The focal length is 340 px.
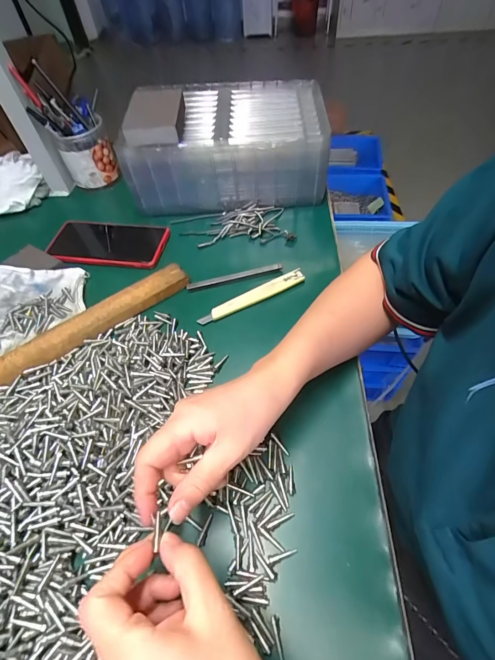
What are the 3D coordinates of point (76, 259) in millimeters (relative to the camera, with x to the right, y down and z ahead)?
(-231, -96, 467)

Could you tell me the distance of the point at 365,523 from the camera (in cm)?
27.4

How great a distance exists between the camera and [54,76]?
2198 millimetres

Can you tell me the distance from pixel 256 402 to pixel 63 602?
0.203 metres

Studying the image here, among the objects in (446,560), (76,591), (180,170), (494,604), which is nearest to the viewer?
(494,604)

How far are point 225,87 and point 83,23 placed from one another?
2346 mm

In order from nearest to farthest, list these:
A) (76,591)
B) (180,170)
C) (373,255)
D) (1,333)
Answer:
1. (76,591)
2. (373,255)
3. (1,333)
4. (180,170)

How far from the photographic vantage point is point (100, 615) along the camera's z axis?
17.4 centimetres

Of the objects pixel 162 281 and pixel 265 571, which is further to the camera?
pixel 162 281

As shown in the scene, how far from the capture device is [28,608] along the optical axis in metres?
0.252

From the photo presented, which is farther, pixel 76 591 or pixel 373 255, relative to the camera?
pixel 373 255

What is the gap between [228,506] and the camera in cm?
28.5

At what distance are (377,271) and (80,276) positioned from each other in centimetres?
36.4

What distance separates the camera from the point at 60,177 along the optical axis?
54.3 cm

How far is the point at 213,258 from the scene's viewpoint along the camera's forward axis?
1.871ft

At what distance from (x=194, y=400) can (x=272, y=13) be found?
2.669 metres

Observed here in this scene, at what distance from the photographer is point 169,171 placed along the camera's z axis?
17.88 inches

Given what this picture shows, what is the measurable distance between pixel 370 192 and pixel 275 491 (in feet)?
4.914

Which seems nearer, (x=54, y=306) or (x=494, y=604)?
(x=494, y=604)

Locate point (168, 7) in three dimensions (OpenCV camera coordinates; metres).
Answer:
(-0.449, -1.827, 1.958)

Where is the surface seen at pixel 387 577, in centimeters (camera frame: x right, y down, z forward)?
(10.3, 18.2, 25.1)

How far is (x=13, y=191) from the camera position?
1.862 ft

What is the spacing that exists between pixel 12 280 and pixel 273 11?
2.520m
